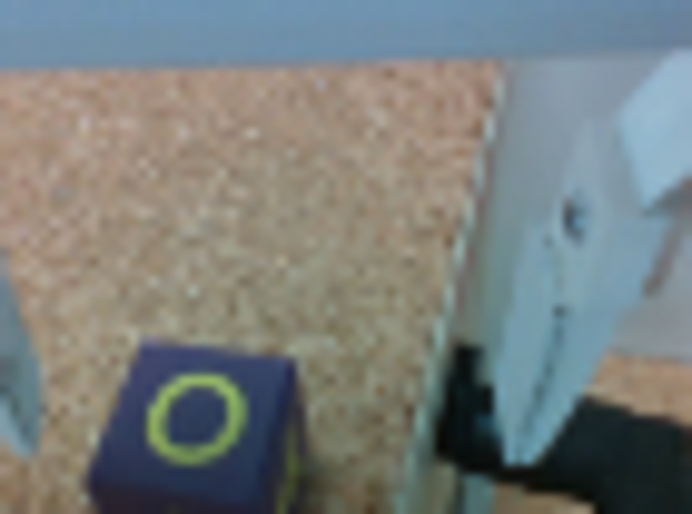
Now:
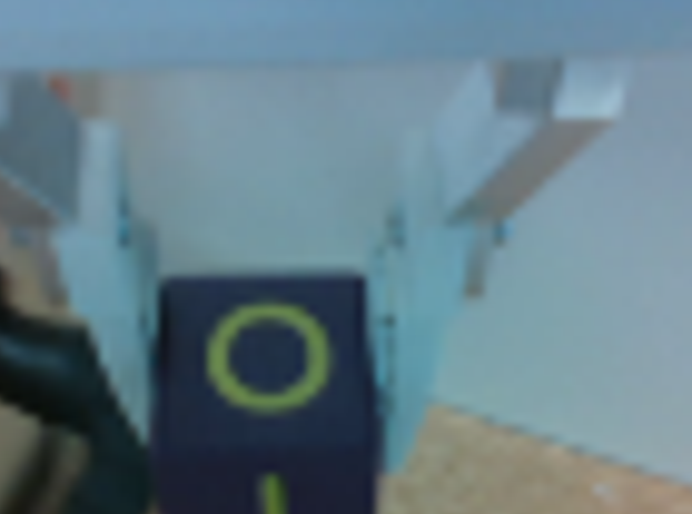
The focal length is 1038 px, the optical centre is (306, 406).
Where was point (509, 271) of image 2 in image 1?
out of view
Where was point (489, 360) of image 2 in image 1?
out of view
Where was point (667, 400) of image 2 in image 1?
out of view
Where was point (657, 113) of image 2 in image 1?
out of view
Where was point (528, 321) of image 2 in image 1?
out of view
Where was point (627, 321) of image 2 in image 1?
out of view
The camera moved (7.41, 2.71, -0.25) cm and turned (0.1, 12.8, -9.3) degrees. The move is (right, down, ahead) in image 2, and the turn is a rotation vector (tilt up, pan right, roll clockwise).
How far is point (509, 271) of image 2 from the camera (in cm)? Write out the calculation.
In image 1: out of view, so can't triangulate
Depth ~ 48.9 cm
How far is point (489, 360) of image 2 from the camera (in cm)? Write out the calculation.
In image 1: out of view, so can't triangulate
Depth ~ 53.2 cm
